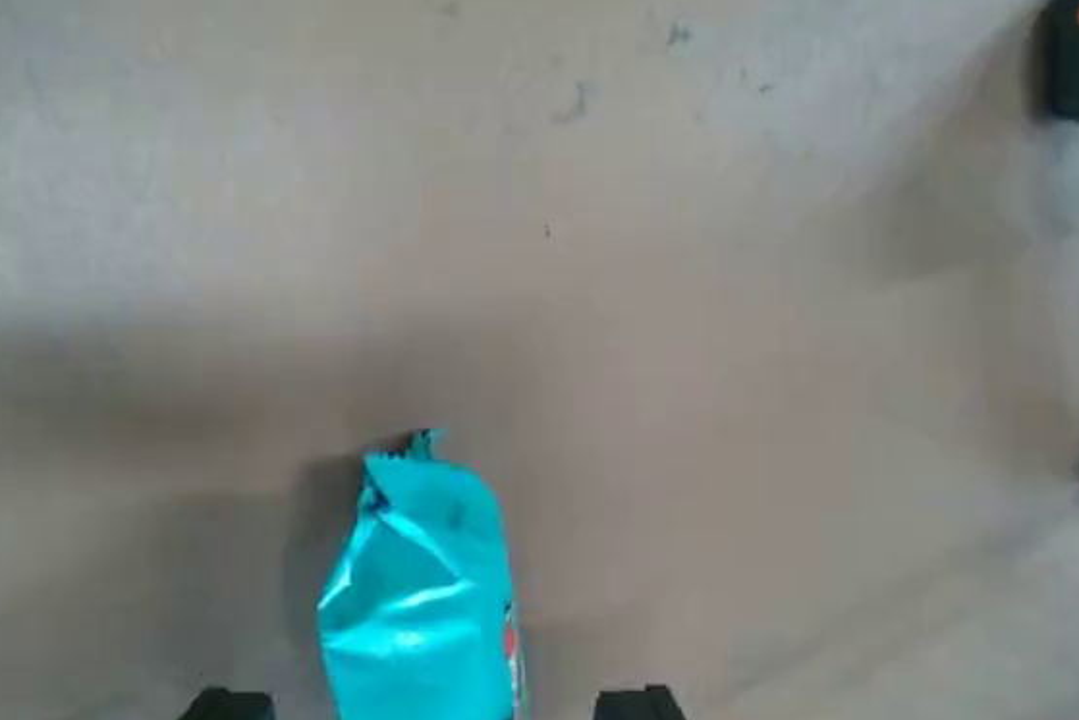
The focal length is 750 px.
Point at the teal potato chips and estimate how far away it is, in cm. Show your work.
Pixel: (427, 655)
Opposite edges: (331, 686), (515, 673)
Size in pixels = sqrt((515 - 331)**2 + (686 - 673)**2) = 184 px
Physical size ~ 3.8 cm
Distance from the camera = focal length * physical size / size in pixels = 750 * 3.8 / 184 = 15.5 cm
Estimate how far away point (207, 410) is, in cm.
16.4
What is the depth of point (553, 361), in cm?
19.5
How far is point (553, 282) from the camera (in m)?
0.191
